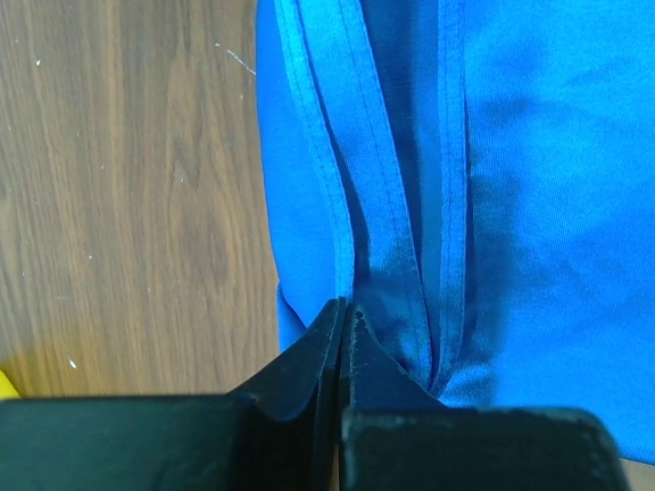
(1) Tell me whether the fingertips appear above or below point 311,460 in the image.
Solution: above
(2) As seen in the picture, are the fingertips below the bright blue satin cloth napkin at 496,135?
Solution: yes
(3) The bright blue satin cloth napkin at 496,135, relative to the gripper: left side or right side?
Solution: right
